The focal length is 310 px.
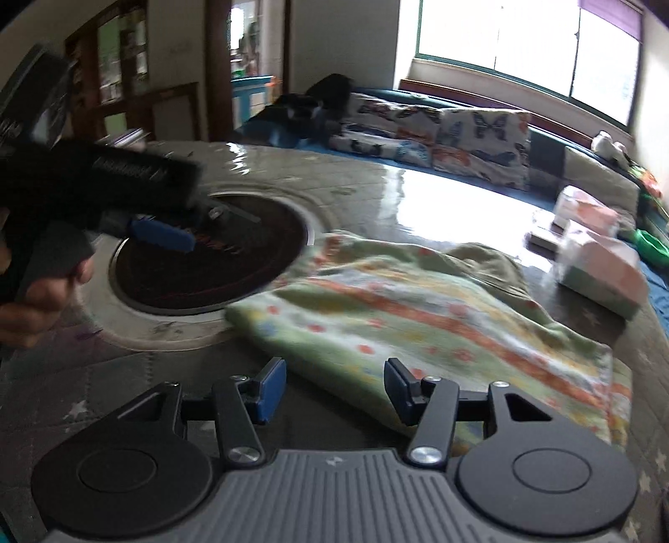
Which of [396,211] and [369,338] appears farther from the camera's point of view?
[396,211]

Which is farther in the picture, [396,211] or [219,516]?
[396,211]

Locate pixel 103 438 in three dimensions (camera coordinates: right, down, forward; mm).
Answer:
(-53, 34, 51)

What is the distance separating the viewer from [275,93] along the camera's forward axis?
3.568 metres

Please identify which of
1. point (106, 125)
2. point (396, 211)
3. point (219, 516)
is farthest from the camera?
point (106, 125)

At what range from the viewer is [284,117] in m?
1.389

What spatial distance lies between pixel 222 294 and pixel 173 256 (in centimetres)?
9.5

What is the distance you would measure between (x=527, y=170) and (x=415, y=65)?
133.3cm

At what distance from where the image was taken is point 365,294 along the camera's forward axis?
23.4 cm

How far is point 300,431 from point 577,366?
0.223 metres

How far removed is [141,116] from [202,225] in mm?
3335

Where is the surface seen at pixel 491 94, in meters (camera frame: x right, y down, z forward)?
(1.259, -1.561, 1.868)

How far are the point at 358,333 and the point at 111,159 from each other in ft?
0.574

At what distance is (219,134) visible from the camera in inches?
97.00

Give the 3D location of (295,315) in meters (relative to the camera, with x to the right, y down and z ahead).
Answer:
(-0.027, 0.017, 0.219)

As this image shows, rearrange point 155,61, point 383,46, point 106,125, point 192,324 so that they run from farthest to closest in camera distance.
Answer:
point 106,125
point 155,61
point 383,46
point 192,324

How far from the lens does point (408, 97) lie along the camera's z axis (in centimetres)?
162.2

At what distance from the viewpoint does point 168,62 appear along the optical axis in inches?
80.70

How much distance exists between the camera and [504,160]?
1.468 meters

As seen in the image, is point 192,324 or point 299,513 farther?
point 192,324

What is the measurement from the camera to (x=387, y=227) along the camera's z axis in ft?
1.179

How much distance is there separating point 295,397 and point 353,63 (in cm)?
219.4

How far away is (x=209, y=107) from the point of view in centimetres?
226.5
